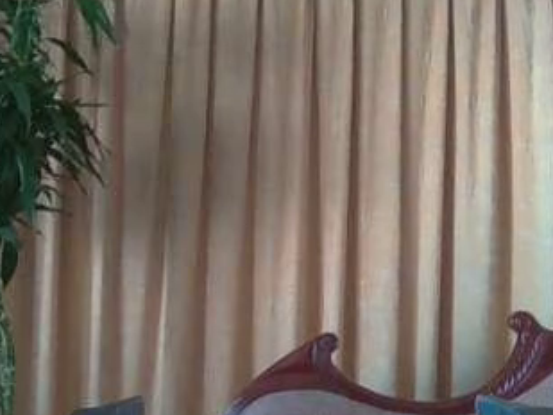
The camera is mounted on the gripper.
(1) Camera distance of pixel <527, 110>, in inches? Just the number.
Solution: 100.1
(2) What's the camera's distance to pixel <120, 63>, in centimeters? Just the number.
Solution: 268.6
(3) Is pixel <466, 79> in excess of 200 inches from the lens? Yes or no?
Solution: no
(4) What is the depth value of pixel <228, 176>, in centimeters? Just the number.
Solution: 262.6
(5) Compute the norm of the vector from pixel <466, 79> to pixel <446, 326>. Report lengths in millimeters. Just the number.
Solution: 902
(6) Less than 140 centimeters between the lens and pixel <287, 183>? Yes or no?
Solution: no
